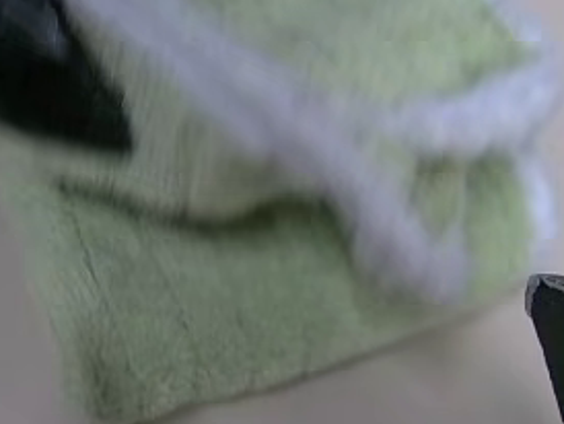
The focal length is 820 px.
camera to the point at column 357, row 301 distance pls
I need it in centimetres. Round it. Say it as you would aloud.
seventeen centimetres
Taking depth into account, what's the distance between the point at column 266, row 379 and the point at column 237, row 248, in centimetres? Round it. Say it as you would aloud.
three centimetres
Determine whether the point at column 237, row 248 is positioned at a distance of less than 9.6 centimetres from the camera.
no
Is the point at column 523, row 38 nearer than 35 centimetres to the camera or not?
yes
